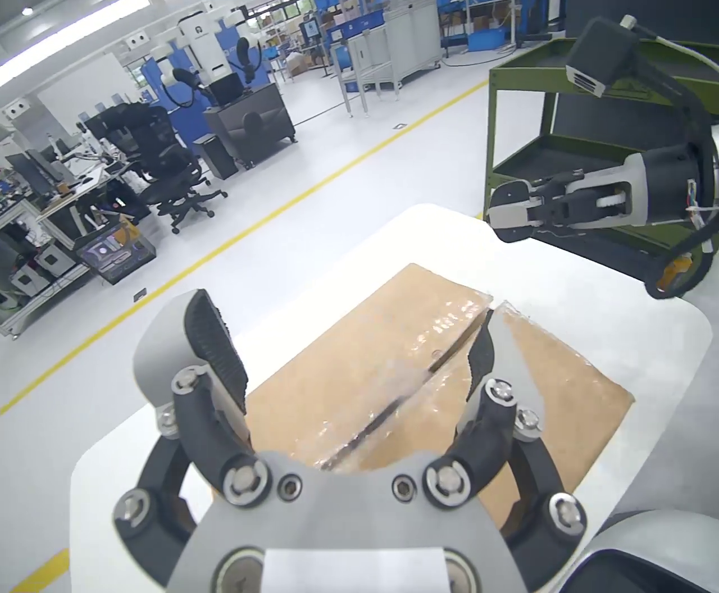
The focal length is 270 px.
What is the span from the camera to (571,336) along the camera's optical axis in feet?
1.233

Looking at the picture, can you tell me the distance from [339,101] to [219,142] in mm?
2004

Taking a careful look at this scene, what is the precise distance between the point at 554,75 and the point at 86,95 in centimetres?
639.7

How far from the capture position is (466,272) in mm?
507

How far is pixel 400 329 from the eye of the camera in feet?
0.907

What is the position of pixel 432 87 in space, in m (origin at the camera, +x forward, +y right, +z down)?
(3.403, 1.099, -2.783)

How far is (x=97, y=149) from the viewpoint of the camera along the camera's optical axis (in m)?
3.872

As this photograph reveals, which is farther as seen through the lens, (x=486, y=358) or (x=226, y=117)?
(x=226, y=117)

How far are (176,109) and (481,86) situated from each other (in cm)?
387.6

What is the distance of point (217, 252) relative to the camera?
2.191m

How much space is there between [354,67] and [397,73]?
74.7 cm

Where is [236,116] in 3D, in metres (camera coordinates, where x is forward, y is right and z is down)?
(3.034, -1.313, -2.134)

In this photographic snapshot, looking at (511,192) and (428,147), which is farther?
(428,147)

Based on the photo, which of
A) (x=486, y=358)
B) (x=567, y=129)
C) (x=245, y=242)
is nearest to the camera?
(x=486, y=358)

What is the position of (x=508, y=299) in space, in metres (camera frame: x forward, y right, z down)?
(0.445, 0.267, -0.001)

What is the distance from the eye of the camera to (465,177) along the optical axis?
1.875m

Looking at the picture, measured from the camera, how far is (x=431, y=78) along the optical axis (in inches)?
145.21

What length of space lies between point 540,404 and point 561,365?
183mm

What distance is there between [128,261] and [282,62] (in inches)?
209.92

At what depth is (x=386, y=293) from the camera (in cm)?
31.8

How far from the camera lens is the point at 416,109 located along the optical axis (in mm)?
3017

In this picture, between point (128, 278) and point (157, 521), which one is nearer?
point (157, 521)

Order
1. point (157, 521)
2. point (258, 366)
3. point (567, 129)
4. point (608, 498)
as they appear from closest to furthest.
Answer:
point (157, 521) < point (608, 498) < point (258, 366) < point (567, 129)
